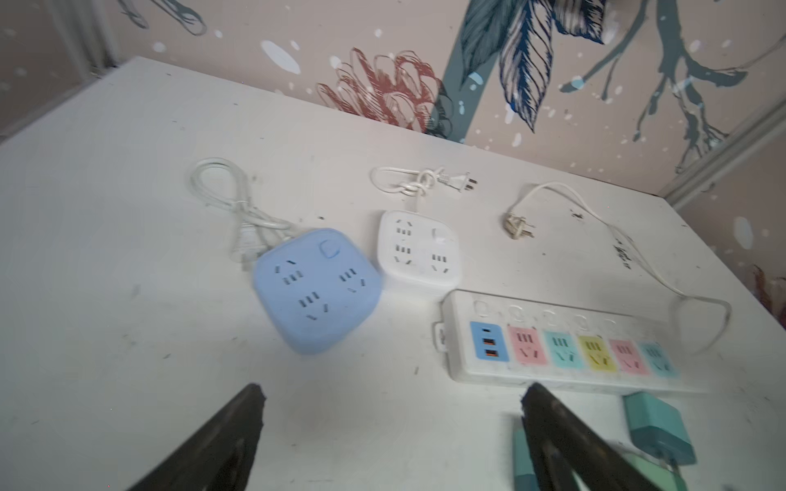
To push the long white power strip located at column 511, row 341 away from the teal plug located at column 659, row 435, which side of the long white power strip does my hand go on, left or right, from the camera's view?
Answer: right
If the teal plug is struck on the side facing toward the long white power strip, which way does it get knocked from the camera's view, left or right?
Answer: right
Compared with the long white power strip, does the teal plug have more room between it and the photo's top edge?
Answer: yes
